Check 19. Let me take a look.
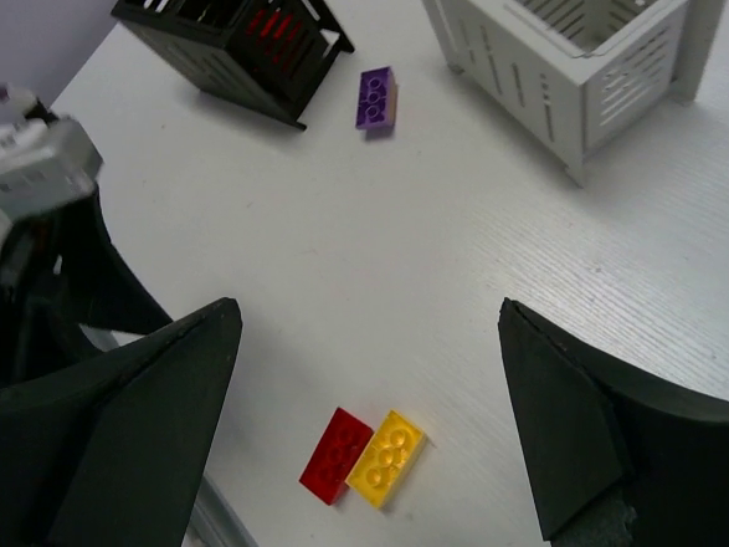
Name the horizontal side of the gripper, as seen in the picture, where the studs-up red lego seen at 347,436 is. Left
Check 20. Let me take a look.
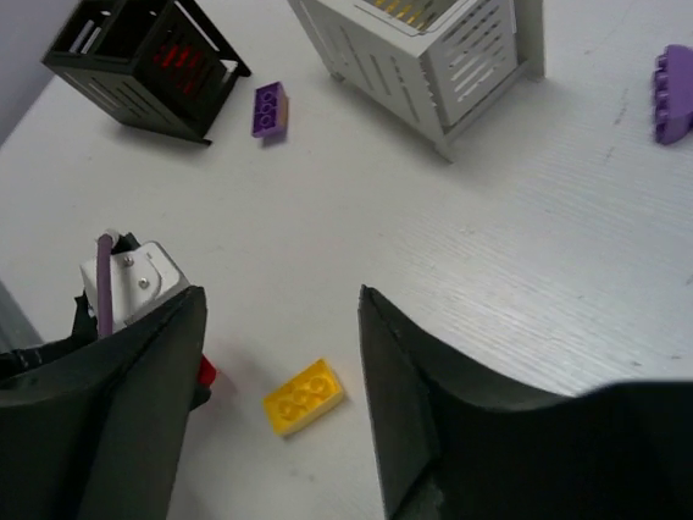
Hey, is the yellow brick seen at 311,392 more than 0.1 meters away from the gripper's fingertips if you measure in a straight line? Yes
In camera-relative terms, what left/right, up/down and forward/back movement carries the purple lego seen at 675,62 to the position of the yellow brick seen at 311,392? 0.254 meters to the left, 0.240 meters down and 0.036 meters forward
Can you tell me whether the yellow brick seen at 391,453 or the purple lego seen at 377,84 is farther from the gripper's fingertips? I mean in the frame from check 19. The purple lego
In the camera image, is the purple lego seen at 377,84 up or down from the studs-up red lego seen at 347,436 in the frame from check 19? Up
